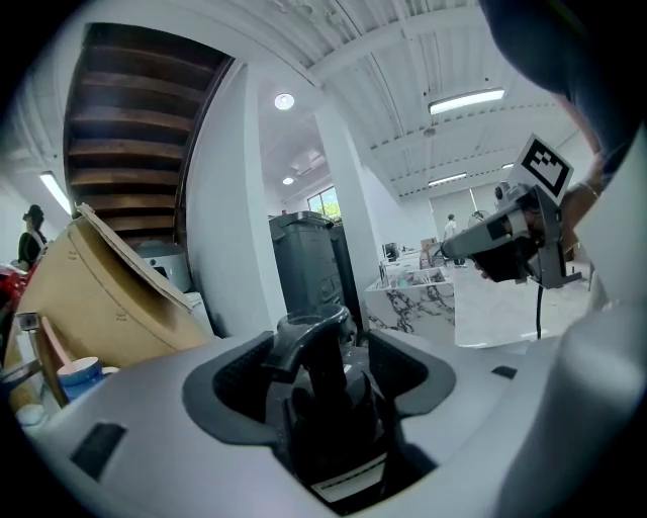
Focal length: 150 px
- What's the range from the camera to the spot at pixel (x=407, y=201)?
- Approximately 509.0 cm.
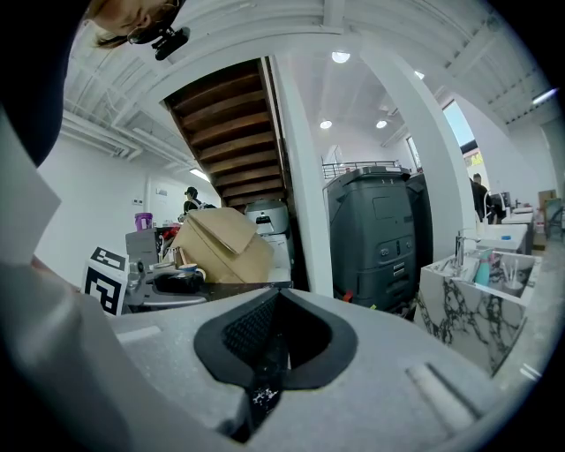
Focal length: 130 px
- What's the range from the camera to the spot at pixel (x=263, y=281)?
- Approximately 58.3 cm.
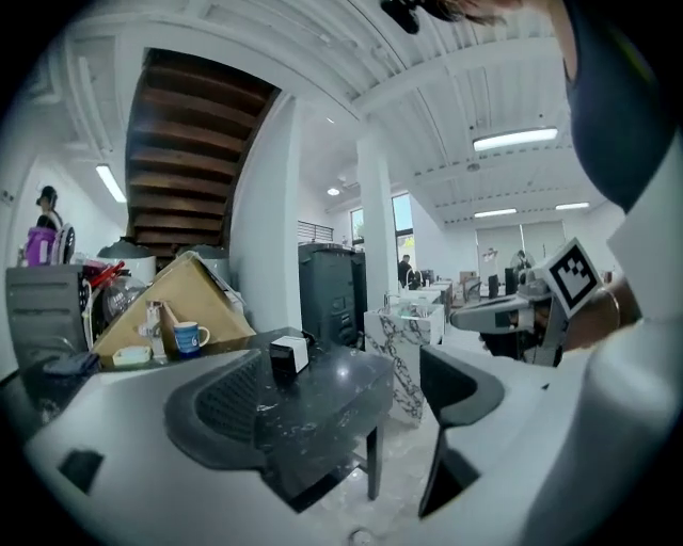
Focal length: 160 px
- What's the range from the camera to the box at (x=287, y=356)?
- Approximately 31.8 cm.
